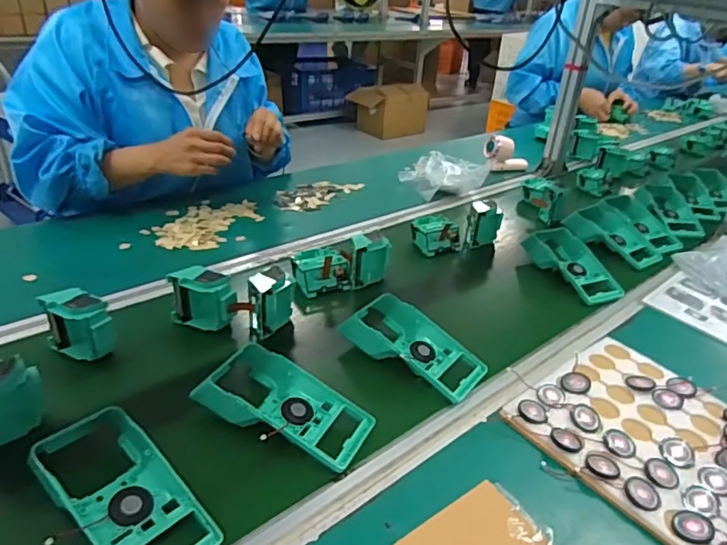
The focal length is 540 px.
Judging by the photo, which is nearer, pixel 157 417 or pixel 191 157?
pixel 157 417

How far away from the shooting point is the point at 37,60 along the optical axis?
99.3cm

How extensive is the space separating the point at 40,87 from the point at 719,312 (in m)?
1.225

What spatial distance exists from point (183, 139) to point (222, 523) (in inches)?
27.33

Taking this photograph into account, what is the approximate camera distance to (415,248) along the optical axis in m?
1.013

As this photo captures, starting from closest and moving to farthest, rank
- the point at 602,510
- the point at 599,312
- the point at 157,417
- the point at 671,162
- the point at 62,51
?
the point at 602,510 → the point at 157,417 → the point at 599,312 → the point at 62,51 → the point at 671,162

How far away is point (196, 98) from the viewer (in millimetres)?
1119

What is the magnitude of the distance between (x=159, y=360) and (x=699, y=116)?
2530 millimetres

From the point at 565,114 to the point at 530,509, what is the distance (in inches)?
45.22

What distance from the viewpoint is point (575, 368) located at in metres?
0.695

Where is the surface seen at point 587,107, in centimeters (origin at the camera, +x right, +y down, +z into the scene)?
(85.3, -62.7, 204.9)

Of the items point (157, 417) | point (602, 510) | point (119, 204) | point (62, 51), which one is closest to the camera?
point (602, 510)

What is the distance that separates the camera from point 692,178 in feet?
4.610

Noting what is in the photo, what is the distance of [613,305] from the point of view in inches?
34.77

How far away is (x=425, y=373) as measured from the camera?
2.165 feet

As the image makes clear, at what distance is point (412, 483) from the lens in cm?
53.8

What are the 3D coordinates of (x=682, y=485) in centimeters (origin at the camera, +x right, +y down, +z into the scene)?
(33.2, 22.1, 53.6)

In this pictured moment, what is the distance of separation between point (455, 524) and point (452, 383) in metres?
0.200

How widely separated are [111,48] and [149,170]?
22.8 centimetres

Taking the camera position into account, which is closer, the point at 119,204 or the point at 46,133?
the point at 46,133

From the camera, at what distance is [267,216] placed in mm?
1098

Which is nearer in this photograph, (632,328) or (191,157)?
(632,328)

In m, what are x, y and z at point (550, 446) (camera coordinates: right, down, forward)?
(0.203, 0.189, 0.571)
